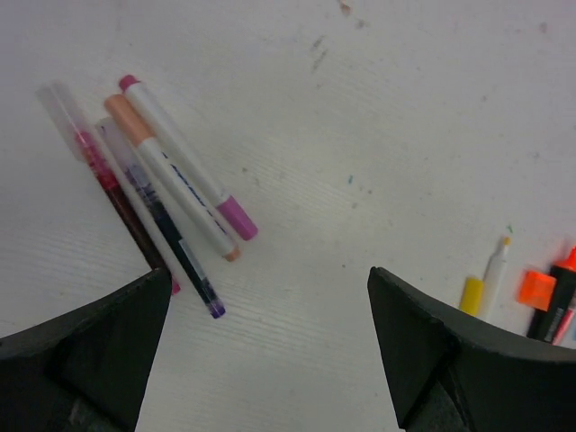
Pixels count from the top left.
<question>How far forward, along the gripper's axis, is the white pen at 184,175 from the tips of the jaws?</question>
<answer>8.8 centimeters in the pointing direction.</answer>
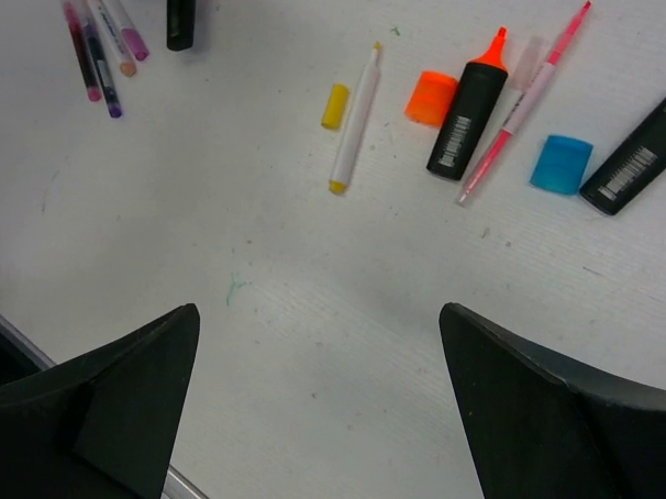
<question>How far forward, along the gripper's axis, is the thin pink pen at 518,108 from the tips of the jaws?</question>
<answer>15.4 centimeters in the pointing direction.</answer>
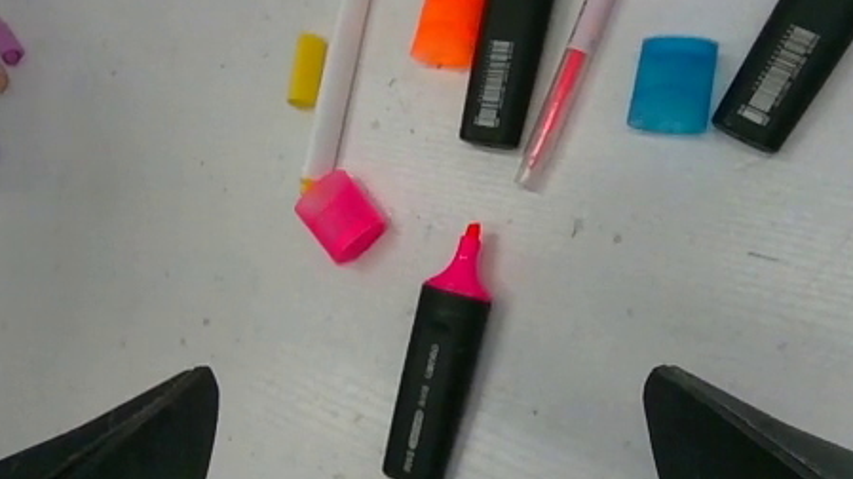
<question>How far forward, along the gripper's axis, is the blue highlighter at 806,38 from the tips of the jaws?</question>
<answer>12.3 centimeters in the pointing direction.</answer>
